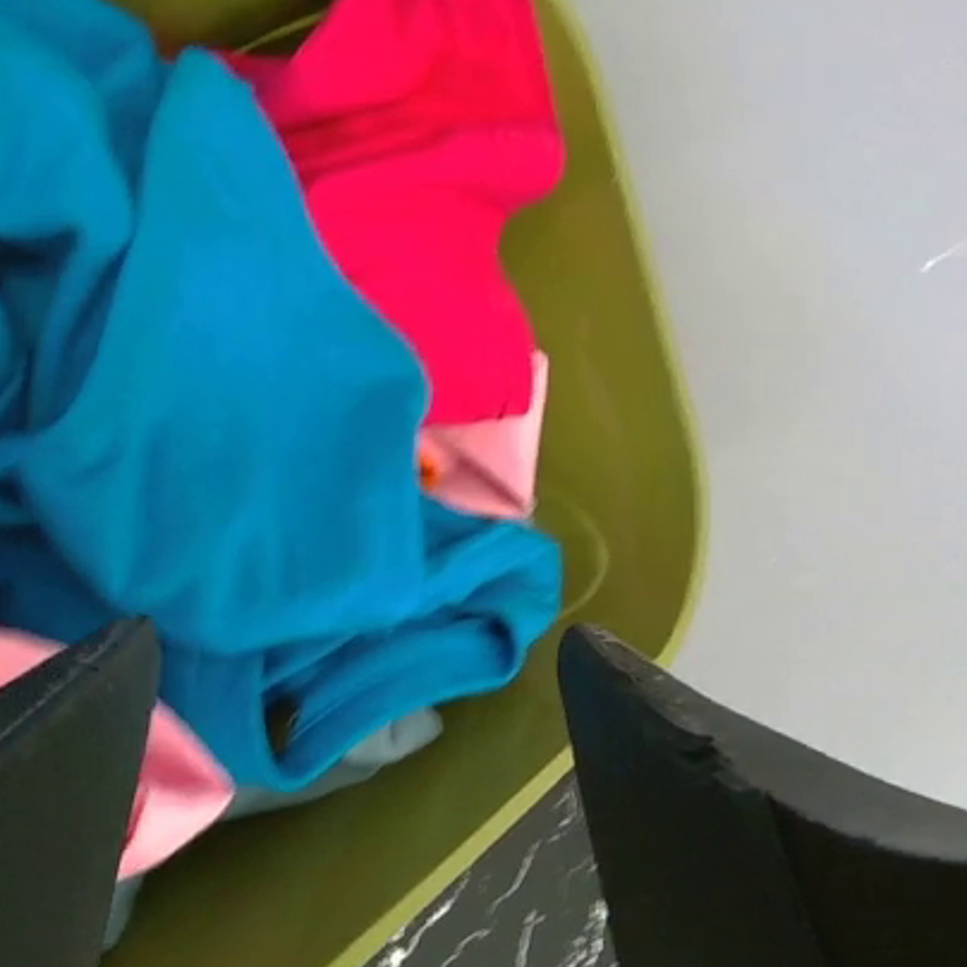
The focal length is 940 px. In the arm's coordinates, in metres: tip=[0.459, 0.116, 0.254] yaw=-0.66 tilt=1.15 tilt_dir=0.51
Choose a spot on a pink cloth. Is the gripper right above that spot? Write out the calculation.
Pink cloth: at (410, 111)
Where the gripper would land: (128, 652)
Offset right in the picture ≈ 0.115 m
Offset up in the picture ≈ 0.192 m
Picture right, in the arm's axes = (cos(yaw), sin(yaw)) = (cos(-0.66), sin(-0.66)) = (0.790, -0.613)
Picture up, in the arm's axes = (-sin(yaw), cos(yaw)) = (0.613, 0.790)
Move = offset right × picture right + offset up × picture up = 0.115 × (0.790, -0.613) + 0.192 × (0.613, 0.790) = (0.209, 0.081) m
New position = tip + move = (0.459, 0.116) + (0.209, 0.081) = (0.668, 0.197) m
Length of the move = √(0.209² + 0.081²) = 0.224 m
Lined up (within 0.02 m)? 0.224 ≥ 0.02, so no
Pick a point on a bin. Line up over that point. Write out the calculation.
Bin: at (278, 905)
Where the gripper would land: (128, 652)
Offset right in the picture ≈ 0.062 m
Offset up in the picture ≈ -0.070 m
Picture right, in the arm's axes = (cos(yaw), sin(yaw)) = (cos(-0.66), sin(-0.66)) = (0.790, -0.613)
Picture up, in the arm's axes = (-sin(yaw), cos(yaw)) = (0.613, 0.790)
Move = offset right × picture right + offset up × picture up = 0.062 × (0.790, -0.613) + (-0.070) × (0.613, 0.790) = (0.006, -0.093) m
New position = tip + move = (0.459, 0.116) + (0.006, -0.093) = (0.465, 0.023) m
Length of the move = √(0.006² + (-0.093)²) = 0.093 m
Lined up already (within 0.02 m)? 0.093 ≥ 0.02, so no
